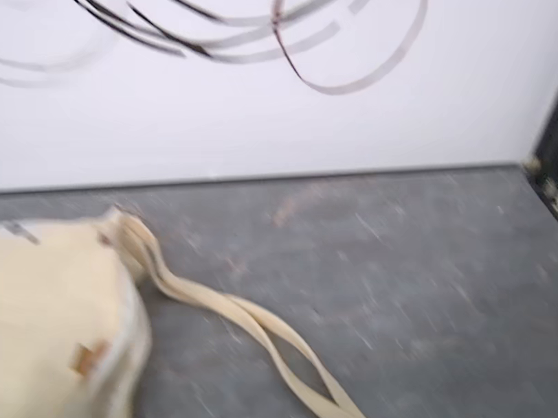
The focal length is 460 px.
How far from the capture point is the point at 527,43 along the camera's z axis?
1.382 feet

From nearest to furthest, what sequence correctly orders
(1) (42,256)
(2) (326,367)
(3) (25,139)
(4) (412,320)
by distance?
(1) (42,256) → (2) (326,367) → (4) (412,320) → (3) (25,139)

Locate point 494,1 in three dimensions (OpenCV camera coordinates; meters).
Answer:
(0.172, -0.152, 0.401)

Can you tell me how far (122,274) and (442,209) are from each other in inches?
10.74

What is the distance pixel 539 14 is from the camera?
40.9 centimetres

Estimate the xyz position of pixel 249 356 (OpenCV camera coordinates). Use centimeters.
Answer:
(-2.0, 9.0, 29.1)

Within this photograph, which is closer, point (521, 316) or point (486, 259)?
point (521, 316)

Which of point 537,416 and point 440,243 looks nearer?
point 537,416

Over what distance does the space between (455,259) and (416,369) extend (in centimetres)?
10.4

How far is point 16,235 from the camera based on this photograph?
0.252m

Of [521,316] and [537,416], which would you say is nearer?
[537,416]

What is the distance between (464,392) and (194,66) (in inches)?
12.38

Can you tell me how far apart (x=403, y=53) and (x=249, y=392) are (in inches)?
11.64

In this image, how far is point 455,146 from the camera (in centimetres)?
46.9

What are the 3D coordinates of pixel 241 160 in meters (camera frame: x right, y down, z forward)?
(-0.038, -0.042, 0.458)

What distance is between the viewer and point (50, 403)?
19.0cm

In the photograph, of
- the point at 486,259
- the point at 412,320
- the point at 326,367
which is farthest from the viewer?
the point at 486,259

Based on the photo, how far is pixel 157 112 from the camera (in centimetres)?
42.8

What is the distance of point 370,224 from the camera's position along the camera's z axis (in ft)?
1.275

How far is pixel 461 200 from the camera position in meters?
0.414

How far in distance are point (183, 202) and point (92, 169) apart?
113 millimetres

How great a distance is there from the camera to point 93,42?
1.293 ft

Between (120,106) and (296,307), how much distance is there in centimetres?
23.9
